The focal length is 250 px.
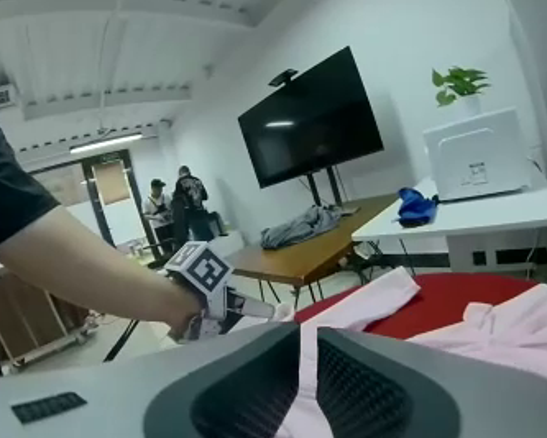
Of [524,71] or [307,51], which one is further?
[307,51]

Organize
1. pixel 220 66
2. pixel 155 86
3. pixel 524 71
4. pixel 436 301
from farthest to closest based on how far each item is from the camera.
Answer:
pixel 155 86, pixel 220 66, pixel 524 71, pixel 436 301

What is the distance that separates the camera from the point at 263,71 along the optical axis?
2375mm

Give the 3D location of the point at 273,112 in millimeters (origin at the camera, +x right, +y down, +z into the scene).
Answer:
(-14, -842, 1868)

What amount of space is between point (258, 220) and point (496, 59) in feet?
9.48

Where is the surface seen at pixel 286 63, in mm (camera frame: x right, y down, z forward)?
(92, -1481, 2110)

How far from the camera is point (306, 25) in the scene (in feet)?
5.93

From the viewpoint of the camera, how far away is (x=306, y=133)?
1.70m

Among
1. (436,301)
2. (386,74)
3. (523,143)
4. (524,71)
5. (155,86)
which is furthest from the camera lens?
(155,86)

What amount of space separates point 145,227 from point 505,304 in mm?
5515

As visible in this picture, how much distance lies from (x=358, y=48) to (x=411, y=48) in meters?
0.42

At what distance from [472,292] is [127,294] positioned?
0.56 metres

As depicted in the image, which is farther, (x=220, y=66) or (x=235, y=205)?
(x=235, y=205)

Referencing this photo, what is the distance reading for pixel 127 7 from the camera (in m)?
1.51

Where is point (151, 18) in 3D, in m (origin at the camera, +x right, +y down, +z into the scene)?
(-1.154, -1.759, 1.766)

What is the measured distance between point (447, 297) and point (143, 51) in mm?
3427

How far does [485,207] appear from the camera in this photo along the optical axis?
54.5 cm

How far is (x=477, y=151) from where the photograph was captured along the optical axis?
0.57m

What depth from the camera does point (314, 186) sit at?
1.98 metres

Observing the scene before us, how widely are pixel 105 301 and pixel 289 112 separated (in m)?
1.73

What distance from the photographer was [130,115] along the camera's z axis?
399.7 centimetres

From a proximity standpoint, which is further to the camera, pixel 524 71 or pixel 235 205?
pixel 235 205

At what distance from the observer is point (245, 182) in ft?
10.54
